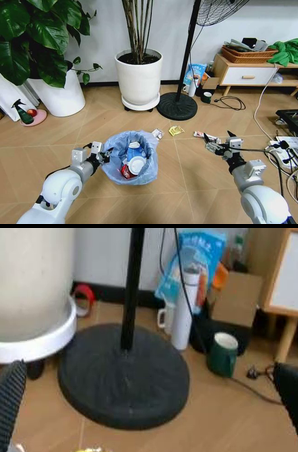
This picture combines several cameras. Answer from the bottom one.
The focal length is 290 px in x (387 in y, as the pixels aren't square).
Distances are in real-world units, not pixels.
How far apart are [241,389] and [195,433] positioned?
272 mm

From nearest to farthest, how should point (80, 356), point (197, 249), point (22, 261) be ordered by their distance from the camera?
point (22, 261), point (80, 356), point (197, 249)

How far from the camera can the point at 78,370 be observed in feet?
2.83

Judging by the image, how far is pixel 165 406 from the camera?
830mm

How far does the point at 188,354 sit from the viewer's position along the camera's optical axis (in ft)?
3.67

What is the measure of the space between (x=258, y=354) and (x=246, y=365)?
97 millimetres

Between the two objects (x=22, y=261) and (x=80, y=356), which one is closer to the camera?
(x=22, y=261)

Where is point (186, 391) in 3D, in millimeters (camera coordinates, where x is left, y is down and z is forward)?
(-113, 120, 907)

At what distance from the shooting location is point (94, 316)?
1208 mm

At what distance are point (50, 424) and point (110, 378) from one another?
201mm

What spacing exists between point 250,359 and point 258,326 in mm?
255

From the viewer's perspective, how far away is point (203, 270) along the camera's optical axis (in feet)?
3.80

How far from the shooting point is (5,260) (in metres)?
0.70

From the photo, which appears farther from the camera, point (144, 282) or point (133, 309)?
point (144, 282)

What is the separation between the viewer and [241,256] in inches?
48.60

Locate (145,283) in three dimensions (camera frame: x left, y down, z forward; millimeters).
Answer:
(17, -189, 1336)

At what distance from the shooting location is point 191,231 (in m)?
1.23

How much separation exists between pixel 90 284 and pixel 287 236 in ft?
2.52

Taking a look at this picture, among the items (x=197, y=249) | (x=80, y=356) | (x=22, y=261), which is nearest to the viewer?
(x=22, y=261)

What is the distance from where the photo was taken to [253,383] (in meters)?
1.05

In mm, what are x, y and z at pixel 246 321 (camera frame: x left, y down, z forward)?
(-348, -48, 1094)

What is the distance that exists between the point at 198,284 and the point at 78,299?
51.3 centimetres

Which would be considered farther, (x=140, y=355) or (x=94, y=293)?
(x=94, y=293)
